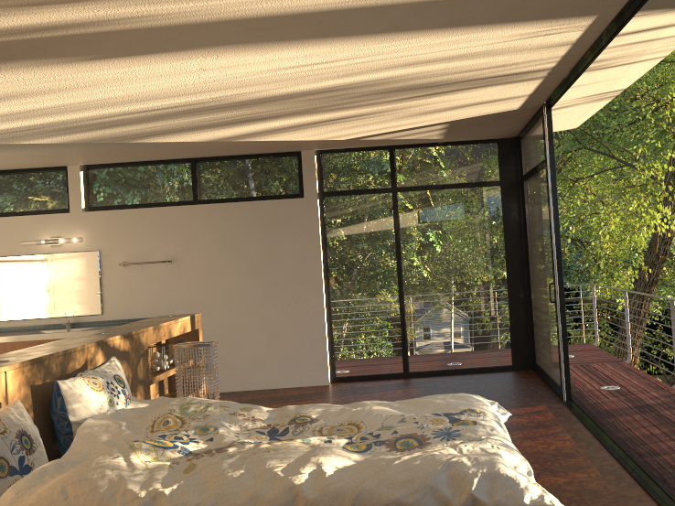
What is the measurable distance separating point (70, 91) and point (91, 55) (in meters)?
0.47

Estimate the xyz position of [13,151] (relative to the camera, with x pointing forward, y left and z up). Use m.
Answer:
(5.05, 1.90, 0.60)

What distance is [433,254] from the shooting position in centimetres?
858

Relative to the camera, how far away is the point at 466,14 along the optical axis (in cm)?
347

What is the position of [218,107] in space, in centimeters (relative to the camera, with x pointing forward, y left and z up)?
(434, 62, 77)

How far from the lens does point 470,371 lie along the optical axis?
8.53 meters

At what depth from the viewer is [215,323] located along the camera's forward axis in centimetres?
871

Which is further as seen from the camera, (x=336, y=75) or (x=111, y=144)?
(x=111, y=144)

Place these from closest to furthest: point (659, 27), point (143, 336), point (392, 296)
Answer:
point (659, 27) < point (143, 336) < point (392, 296)

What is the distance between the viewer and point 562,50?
15.2ft

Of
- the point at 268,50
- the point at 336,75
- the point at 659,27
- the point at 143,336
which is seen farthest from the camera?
the point at 143,336

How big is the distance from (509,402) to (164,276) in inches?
155

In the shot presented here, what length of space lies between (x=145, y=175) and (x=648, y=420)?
572 cm

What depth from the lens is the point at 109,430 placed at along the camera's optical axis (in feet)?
11.8

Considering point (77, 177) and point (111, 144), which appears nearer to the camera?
point (111, 144)

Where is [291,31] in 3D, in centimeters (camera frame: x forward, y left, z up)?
(325, 18, 88)

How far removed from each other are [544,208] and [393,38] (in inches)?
144

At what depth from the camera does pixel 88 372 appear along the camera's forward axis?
395 cm

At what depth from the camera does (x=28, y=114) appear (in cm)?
376

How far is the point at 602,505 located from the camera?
13.0 ft

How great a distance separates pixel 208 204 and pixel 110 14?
6.05 meters

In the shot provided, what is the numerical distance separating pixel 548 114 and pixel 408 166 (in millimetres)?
2202
